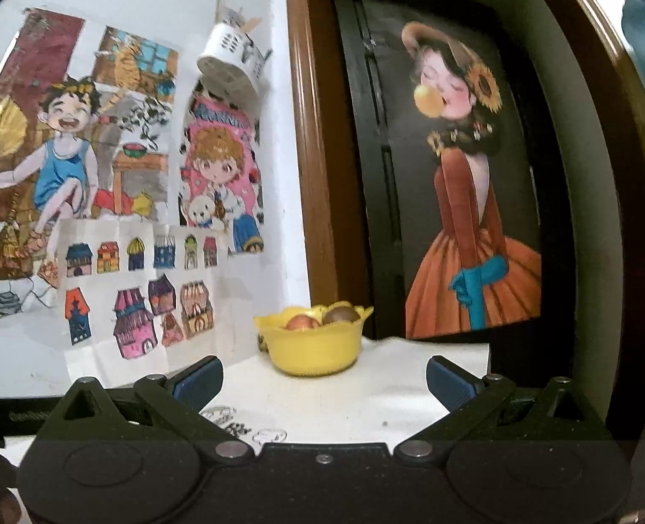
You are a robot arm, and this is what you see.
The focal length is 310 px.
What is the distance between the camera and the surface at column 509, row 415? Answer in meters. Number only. 0.07
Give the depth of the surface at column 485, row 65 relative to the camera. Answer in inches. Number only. 41
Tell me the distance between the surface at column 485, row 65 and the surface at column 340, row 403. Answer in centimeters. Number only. 140
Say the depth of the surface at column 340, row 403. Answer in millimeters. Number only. 422
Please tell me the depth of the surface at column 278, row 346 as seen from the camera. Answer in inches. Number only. 20
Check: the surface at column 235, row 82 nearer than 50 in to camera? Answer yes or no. yes
